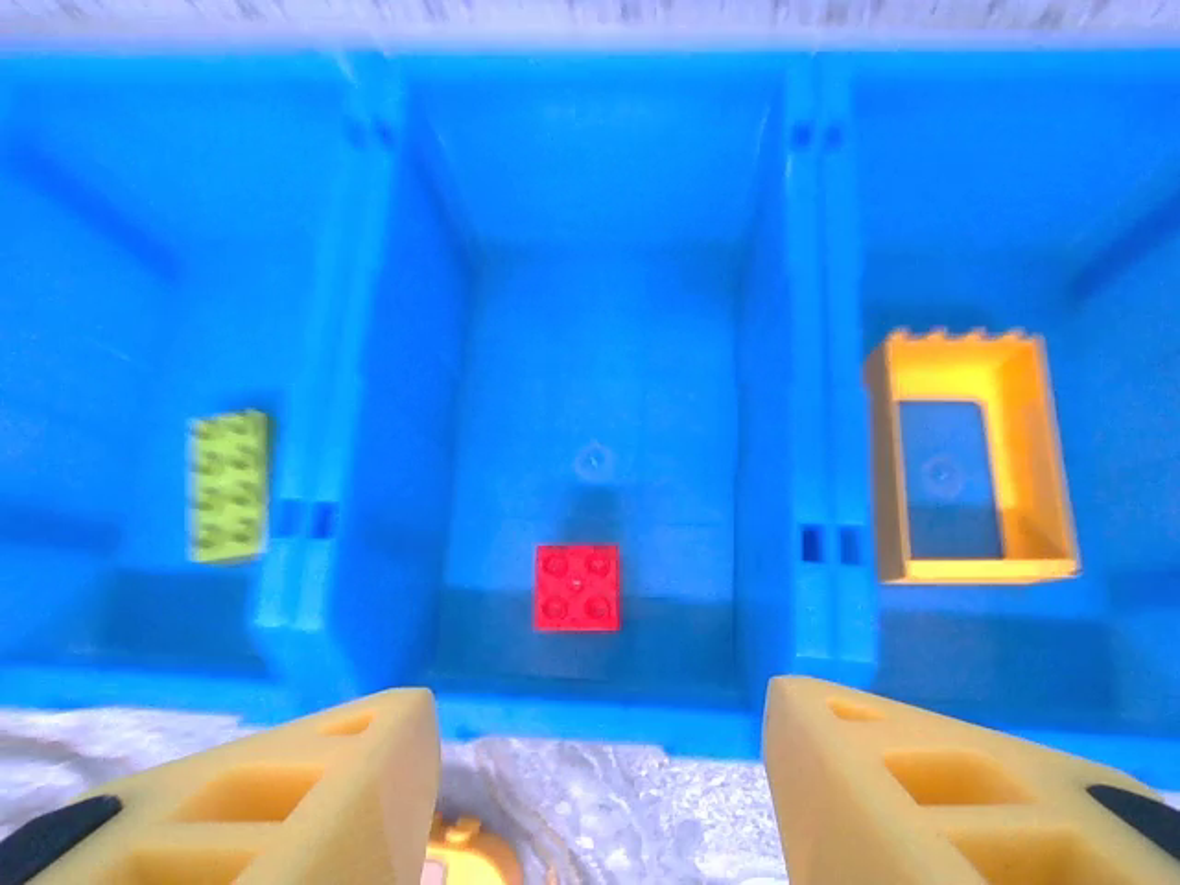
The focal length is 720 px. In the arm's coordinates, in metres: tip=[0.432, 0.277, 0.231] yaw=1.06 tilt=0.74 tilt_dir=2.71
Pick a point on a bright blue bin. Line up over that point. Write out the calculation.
Bright blue bin: pixel (542, 299)
Where the gripper would land: (637, 681)
Gap right in the image ≈ -0.039 m
Gap up in the image ≈ 0.174 m
Image right, in the arm's axes = (cos(yaw), sin(yaw)) = (cos(1.06), sin(1.06)) = (0.489, 0.872)
Image up, in the arm's axes = (-sin(yaw), cos(yaw)) = (-0.872, 0.489)
Move = gap right × image right + gap up × image up = -0.039 × (0.489, 0.872) + 0.174 × (-0.872, 0.489) = (-0.171, 0.051) m
Target = tip + move = (0.432, 0.277) + (-0.171, 0.051) = (0.261, 0.328) m
Length of the move = √((-0.171)² + 0.051²) = 0.178 m
Lined up before the move (within 0.02 m)? 0.178 ≥ 0.02, so no
